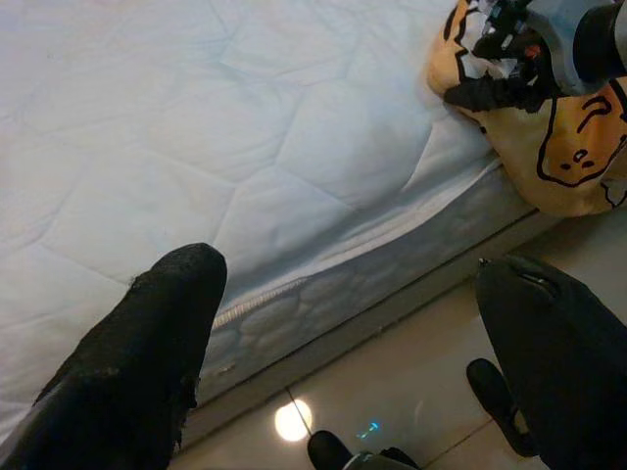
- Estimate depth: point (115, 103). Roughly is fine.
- 35 cm.
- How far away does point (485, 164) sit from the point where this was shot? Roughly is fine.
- 39 cm.
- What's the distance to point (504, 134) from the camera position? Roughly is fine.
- 36 cm.
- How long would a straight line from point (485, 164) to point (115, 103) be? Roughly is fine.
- 35 cm.
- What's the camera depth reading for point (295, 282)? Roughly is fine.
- 37 cm.
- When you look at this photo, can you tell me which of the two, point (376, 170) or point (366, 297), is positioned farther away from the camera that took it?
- Point (366, 297).
